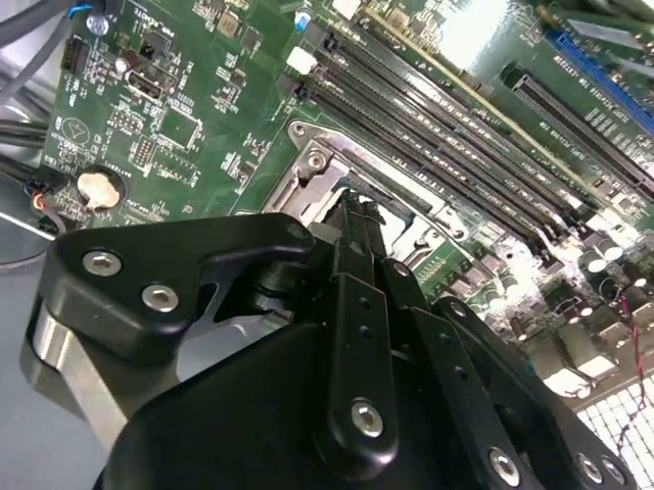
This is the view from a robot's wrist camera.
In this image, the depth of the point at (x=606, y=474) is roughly 76 millimetres.
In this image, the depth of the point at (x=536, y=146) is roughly 174 millimetres.
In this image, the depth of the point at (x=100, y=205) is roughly 201 millimetres.
